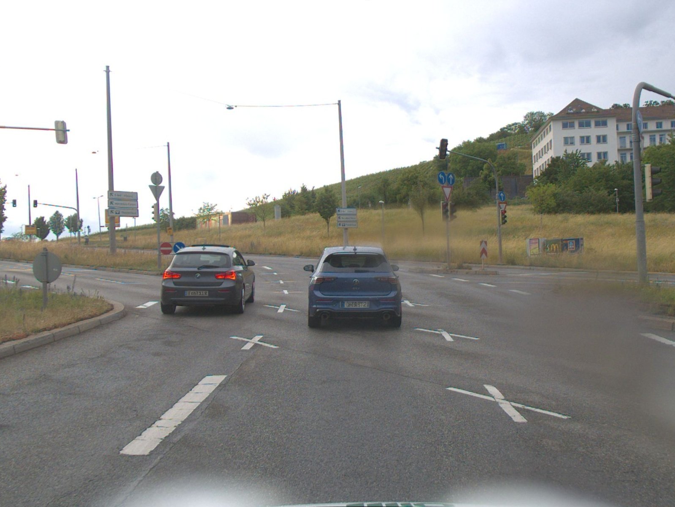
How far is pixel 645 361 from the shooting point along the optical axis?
915 cm

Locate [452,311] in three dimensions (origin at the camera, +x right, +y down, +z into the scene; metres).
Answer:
(2.65, 1.26, 15.57)

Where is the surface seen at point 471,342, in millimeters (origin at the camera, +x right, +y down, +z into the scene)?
(2153, 1358, 10916)

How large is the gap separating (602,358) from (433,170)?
2267 centimetres

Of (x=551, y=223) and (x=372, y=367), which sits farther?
(x=551, y=223)

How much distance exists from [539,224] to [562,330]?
5268 cm

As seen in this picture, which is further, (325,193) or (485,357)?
(325,193)

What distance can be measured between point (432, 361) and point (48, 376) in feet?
16.0

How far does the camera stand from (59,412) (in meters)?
6.60

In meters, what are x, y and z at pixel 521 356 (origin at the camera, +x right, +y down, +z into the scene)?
(2.63, 1.41, 9.64)

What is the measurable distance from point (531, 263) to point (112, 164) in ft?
86.6

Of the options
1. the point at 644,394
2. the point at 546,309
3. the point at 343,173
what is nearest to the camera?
the point at 644,394

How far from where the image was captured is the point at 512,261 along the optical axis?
3956 centimetres

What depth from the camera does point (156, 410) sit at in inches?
265

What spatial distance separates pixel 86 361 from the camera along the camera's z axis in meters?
9.41

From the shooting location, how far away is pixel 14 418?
632 cm

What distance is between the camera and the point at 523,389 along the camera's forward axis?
24.4 feet

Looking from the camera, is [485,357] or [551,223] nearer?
[485,357]

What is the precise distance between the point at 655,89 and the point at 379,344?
12.5m

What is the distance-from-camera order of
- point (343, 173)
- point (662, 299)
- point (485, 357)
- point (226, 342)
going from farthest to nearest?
point (343, 173)
point (662, 299)
point (226, 342)
point (485, 357)

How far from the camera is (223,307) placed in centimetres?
1424

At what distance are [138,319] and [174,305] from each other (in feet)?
2.86

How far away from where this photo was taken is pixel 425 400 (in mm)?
6959
